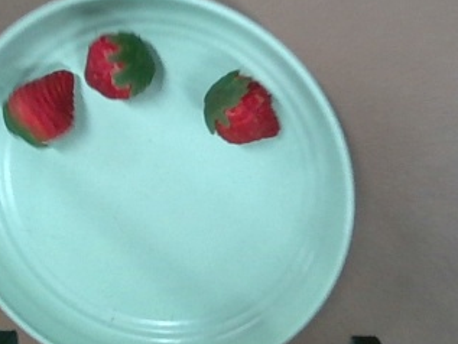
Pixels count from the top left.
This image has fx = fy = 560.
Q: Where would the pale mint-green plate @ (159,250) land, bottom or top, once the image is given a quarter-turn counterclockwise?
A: Bottom.
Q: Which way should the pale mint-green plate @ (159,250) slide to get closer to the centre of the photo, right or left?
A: Right.
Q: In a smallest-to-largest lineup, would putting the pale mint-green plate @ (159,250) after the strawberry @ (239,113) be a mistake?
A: No.
